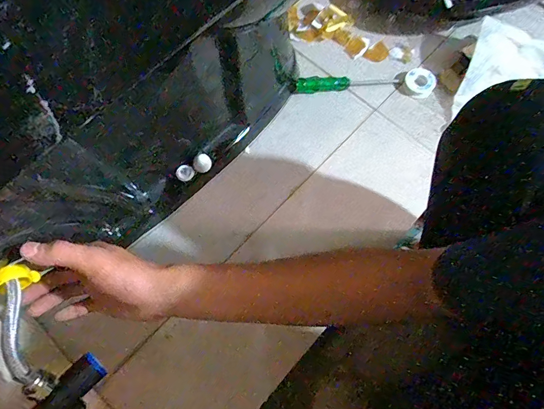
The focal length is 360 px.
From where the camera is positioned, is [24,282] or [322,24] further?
[322,24]

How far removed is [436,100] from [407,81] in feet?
0.198

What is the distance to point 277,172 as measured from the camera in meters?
0.581

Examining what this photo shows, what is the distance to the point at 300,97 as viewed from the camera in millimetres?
623

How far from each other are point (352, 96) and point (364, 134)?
0.076 m

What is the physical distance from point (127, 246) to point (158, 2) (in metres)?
0.306

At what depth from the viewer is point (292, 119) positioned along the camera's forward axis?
0.615 m

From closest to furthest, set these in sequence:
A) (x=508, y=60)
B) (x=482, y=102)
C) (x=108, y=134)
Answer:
(x=482, y=102) < (x=108, y=134) < (x=508, y=60)

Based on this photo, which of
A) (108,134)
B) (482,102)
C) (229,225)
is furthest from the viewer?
(229,225)

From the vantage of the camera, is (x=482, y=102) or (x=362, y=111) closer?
(x=482, y=102)

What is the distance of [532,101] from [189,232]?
434mm

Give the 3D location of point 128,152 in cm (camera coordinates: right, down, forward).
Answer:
(-19.2, -7.0, 49.1)

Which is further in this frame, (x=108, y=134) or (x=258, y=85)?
(x=258, y=85)

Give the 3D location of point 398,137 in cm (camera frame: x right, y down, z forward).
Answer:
(21.2, -11.3, 61.2)

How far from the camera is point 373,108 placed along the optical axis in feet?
2.086

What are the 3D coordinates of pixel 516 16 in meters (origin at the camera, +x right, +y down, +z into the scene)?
(0.452, -0.348, 0.671)

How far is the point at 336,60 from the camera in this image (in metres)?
0.659

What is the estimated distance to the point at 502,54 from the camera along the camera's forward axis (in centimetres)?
58.7

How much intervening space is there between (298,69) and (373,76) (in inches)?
5.25

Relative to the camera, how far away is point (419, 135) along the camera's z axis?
61.3 centimetres

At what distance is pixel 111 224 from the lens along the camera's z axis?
492 millimetres

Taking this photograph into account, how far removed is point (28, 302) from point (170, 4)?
0.342m

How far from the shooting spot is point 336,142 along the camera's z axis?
62.3 cm
